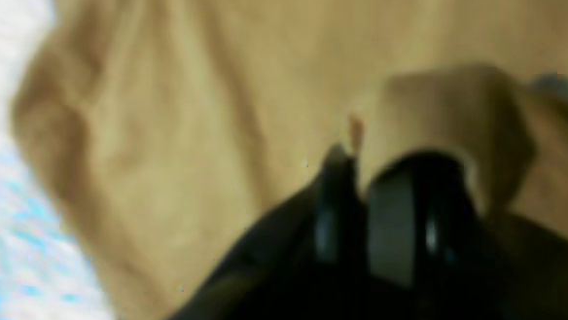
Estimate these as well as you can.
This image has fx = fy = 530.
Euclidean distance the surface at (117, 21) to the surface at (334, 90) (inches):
4.9
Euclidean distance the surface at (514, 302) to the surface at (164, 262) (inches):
7.8
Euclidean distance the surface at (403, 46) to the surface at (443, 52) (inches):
0.5
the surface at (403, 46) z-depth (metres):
0.162
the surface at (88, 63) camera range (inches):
10.7
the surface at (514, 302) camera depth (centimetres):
7.0
